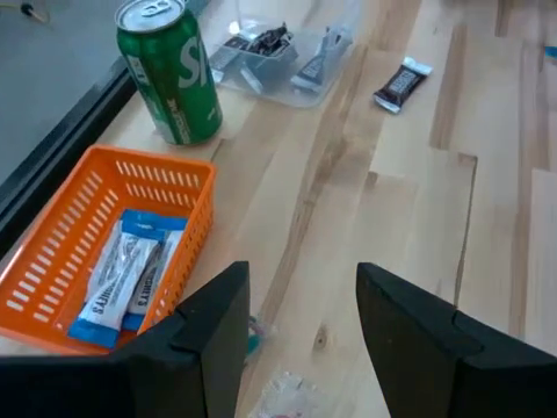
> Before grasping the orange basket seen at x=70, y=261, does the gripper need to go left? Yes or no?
Yes
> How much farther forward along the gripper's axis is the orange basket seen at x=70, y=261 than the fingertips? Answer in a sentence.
Looking down the gripper's axis, the fingertips are behind the orange basket seen at x=70, y=261 by 16.3 cm.
